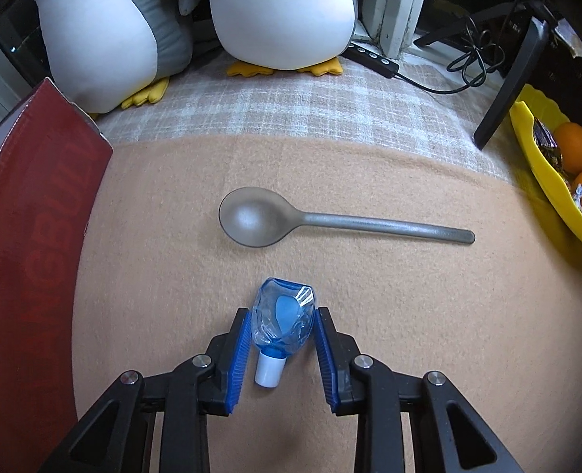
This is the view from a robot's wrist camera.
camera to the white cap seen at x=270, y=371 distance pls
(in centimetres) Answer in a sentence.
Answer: Measured from the camera, the white cap seen at x=270, y=371 is 10.0 cm away.
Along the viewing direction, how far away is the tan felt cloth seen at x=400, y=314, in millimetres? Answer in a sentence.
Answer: The z-distance from the camera to the tan felt cloth seen at x=400, y=314 is 113 mm.
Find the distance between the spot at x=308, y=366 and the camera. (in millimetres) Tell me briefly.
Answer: The depth of the spot at x=308, y=366 is 108 mm.
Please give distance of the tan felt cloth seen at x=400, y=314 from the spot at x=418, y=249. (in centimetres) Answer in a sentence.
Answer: Measured in 3D, the distance from the tan felt cloth seen at x=400, y=314 to the spot at x=418, y=249 is 3.7 cm.
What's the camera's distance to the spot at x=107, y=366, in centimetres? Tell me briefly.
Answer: The depth of the spot at x=107, y=366 is 10.8 cm.
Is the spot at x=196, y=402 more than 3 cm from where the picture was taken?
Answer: Yes
